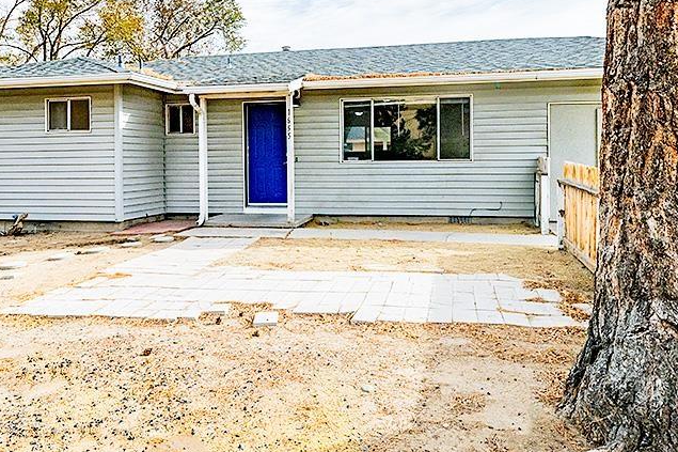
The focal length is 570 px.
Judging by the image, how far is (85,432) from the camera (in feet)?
9.46

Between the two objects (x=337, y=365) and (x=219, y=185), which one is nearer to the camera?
(x=337, y=365)

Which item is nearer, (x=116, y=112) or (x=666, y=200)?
(x=666, y=200)

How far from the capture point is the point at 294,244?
26.7 feet

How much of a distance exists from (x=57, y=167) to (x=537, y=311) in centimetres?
843

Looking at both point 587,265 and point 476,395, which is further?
point 587,265

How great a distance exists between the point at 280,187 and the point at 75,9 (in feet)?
55.3

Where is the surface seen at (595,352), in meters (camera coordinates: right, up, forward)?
(1.20, -0.58, 2.73)

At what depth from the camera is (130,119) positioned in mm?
9676

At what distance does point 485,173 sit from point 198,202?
5.35 metres

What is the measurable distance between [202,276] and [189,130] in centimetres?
534

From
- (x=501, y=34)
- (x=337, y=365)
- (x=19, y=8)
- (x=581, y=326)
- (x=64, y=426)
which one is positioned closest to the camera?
(x=64, y=426)

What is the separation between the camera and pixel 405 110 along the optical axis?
32.2 feet

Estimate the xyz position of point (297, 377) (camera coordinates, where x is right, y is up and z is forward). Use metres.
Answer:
(-0.24, -0.87, 3.47)

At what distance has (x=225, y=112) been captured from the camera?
10460 mm

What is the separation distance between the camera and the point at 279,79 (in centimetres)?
965

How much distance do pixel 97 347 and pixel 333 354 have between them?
165 cm

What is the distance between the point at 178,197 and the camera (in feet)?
36.1

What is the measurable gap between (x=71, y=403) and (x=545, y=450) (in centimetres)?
242

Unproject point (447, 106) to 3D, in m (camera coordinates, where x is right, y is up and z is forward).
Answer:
(1.89, 2.10, 9.64)

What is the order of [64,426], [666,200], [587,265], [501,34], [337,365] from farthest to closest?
[501,34] > [587,265] > [337,365] > [64,426] > [666,200]

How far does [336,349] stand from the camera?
393 cm

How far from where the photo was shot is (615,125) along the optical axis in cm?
252
